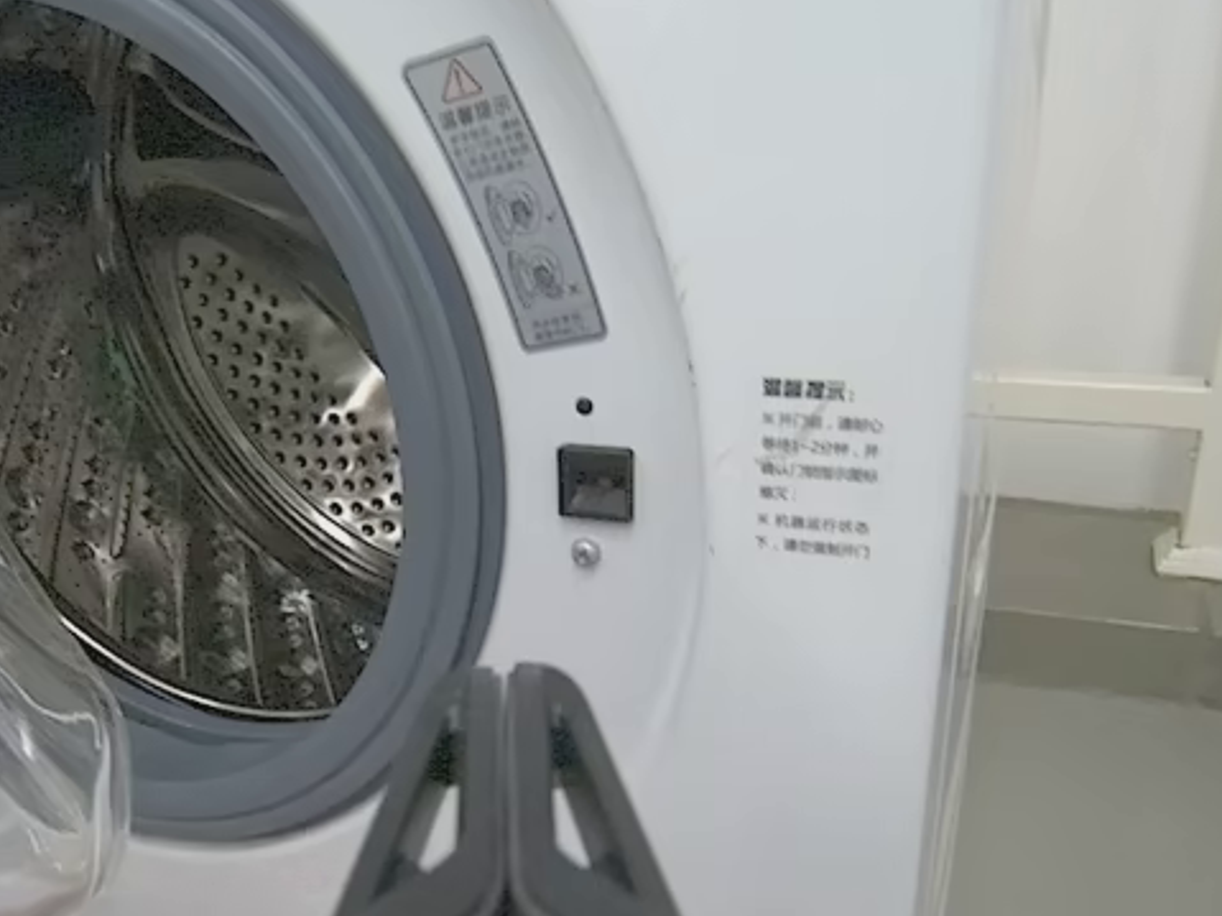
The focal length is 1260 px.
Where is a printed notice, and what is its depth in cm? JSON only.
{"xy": [815, 429], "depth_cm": 30.1}
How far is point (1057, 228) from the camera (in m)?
1.038
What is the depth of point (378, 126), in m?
0.335
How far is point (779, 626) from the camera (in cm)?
32.5
